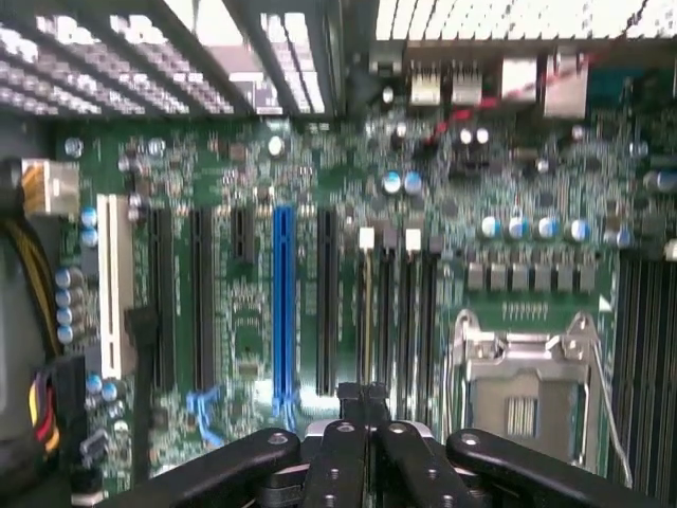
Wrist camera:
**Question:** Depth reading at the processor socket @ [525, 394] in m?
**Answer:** 0.202

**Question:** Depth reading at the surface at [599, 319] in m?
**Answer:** 0.201

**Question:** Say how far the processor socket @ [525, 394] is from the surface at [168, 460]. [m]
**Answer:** 0.184

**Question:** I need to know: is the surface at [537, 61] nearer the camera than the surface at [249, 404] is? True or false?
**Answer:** true

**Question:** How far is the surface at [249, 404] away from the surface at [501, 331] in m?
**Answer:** 0.131

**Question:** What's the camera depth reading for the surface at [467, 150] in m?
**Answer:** 0.192

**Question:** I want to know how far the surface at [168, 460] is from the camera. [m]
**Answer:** 0.214

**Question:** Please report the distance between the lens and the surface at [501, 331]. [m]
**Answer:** 0.202

